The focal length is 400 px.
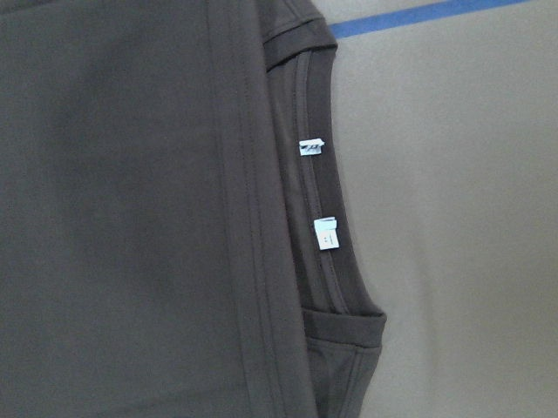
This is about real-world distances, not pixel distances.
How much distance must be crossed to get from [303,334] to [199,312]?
0.065 m

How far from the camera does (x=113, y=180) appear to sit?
25.6 centimetres

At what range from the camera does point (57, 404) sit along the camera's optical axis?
252 mm

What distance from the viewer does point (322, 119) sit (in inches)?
9.78

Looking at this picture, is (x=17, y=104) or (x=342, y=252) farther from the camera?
(x=17, y=104)

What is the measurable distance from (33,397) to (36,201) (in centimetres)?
12.4

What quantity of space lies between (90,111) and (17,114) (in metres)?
0.050

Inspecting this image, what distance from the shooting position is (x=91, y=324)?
0.253m

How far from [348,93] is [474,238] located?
0.116 m

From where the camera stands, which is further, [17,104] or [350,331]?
[17,104]

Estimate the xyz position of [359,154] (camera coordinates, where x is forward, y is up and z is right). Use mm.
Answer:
(247, 33, 49)

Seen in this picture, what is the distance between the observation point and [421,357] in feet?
0.788

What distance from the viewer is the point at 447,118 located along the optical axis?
0.803ft

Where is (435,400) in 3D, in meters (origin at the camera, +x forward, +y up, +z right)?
(0.239, -0.114, 0.092)

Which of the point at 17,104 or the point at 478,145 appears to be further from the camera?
the point at 17,104

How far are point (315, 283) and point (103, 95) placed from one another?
0.180 metres

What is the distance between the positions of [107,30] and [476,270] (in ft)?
0.907

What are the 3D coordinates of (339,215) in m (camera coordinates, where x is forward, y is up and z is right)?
(0.245, -0.005, 0.036)

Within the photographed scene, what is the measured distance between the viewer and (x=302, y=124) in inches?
9.81

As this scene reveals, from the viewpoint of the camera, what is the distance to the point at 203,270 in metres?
0.249

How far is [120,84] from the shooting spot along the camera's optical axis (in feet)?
0.851
